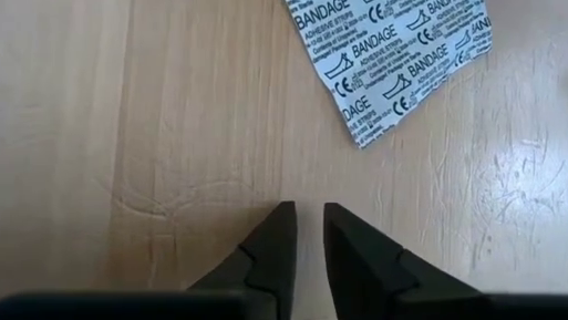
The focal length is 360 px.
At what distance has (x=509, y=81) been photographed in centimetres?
17.1

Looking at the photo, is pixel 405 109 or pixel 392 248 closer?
pixel 392 248

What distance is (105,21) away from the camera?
88 millimetres

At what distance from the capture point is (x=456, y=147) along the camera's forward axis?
151mm

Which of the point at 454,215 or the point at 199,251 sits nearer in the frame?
the point at 199,251

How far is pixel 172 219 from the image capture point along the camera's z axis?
0.310 ft

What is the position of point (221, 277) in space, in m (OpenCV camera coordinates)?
(-0.011, 0.020, 0.062)

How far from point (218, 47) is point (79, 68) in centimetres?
3.6

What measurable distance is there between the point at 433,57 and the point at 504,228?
86 millimetres

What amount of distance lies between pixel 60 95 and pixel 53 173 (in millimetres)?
18

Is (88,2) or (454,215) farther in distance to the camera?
(454,215)

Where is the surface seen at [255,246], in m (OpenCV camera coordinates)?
(-0.006, 0.018, 0.074)

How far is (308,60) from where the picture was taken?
0.382 feet

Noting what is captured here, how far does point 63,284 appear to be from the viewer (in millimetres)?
82

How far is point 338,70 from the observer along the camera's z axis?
0.399 ft

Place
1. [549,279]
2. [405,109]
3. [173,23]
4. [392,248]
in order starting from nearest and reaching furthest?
[392,248]
[173,23]
[405,109]
[549,279]

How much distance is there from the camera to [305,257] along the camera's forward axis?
11.4cm

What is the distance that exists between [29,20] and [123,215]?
50 millimetres

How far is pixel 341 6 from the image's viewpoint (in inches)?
4.83

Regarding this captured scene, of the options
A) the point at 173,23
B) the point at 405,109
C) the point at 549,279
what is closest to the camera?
the point at 173,23

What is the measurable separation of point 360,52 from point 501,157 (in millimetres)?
91

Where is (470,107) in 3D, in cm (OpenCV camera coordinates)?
(8.0, -2.3, 15.6)
